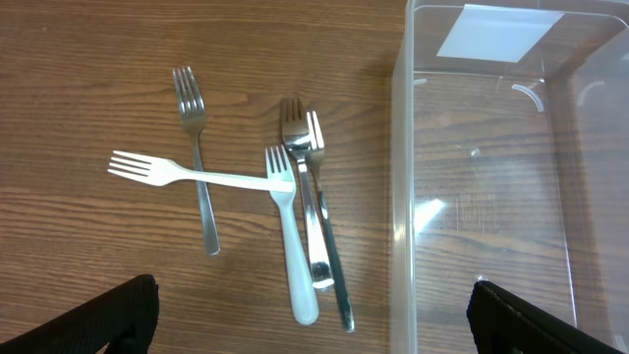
am i left of the metal fork at (296, 133) no
Could you tell me how far to the left or right the container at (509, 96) is from the fingers (cm)? right by 20.2 cm
With 10 cm more along my pointing direction, would I still be short of the white plastic fork at (155, 171)? yes
how far forward must the claw go to be level with the metal fork at (296, 133)
(in cm) about 22.6 cm
Checking alignment with the white plastic fork at (155, 171): does the arm go left or right? left
